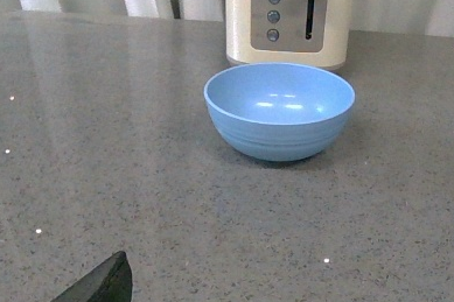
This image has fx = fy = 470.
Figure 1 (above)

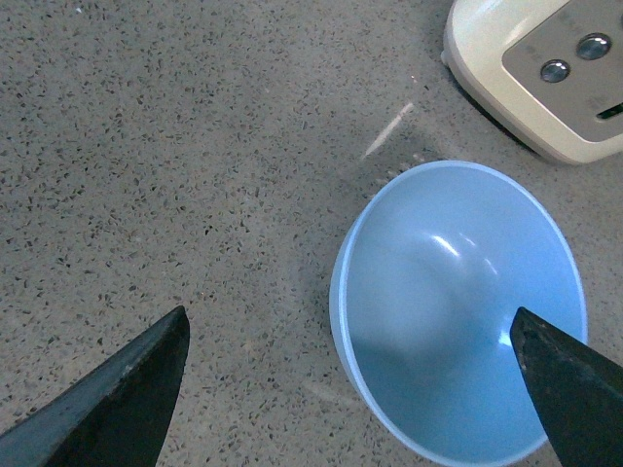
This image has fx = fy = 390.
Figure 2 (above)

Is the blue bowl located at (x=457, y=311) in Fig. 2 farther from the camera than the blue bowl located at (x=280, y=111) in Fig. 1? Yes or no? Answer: no
